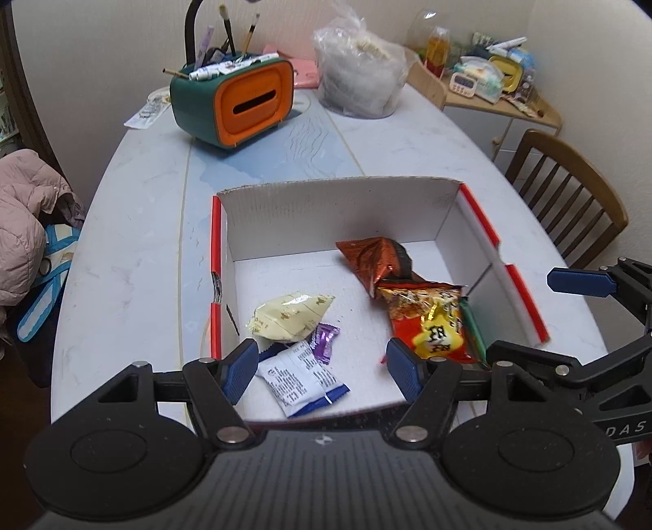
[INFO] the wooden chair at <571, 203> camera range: 744 mm
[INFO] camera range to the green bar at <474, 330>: 279 mm
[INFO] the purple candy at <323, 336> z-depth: 304 mm
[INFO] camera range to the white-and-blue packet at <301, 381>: 267 mm
